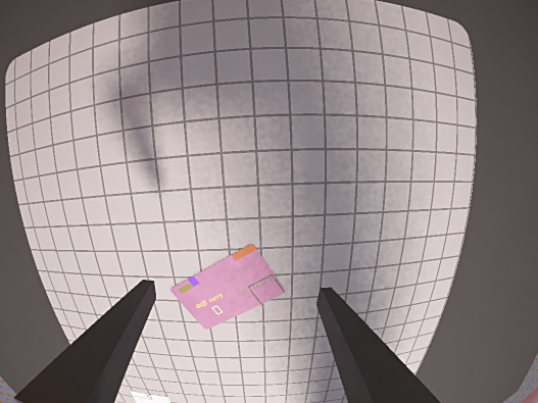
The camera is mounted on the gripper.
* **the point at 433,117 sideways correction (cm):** right 15.7
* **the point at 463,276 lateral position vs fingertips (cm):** right 23.8
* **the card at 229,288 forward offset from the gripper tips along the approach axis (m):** 0.066
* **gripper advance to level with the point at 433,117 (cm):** 6.2
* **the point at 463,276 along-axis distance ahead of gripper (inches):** 2.2
